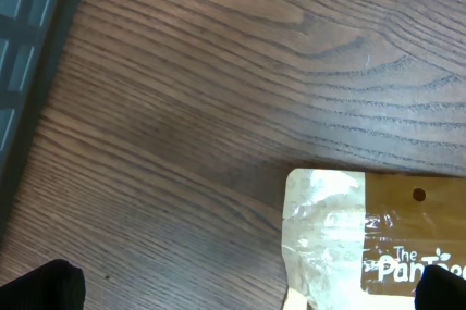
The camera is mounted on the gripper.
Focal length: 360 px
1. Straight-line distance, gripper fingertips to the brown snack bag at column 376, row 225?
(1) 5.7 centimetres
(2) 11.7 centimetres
(2)
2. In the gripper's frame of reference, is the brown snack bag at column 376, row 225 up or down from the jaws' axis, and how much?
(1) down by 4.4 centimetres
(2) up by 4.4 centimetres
(1)
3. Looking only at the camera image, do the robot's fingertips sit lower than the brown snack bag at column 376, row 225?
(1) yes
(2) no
(1)
